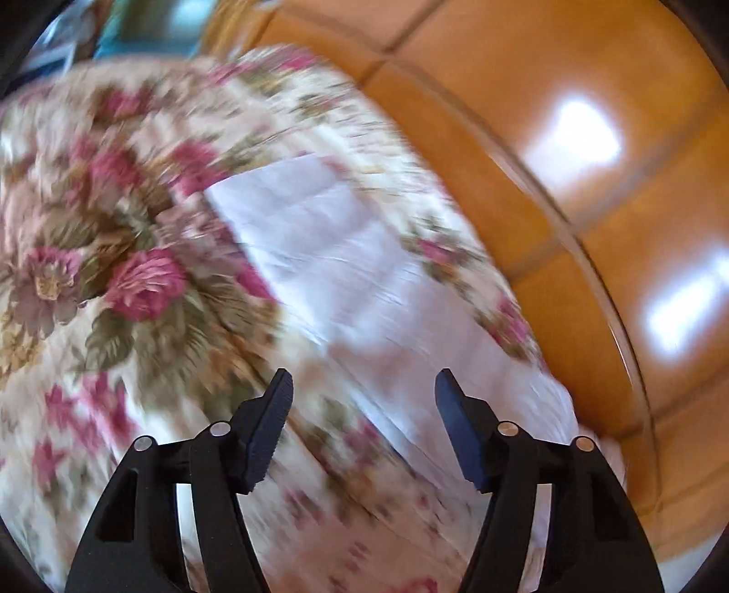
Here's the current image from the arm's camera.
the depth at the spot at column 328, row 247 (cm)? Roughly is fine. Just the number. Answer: 20
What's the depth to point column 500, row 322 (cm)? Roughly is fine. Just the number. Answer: 30
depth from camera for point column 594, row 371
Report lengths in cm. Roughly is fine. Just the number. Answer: 31
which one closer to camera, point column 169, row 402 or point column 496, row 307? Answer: point column 169, row 402
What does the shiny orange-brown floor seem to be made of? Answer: Glazed ceramic tiles
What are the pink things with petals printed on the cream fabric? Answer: Flowers
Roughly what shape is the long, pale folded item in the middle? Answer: Rectangular
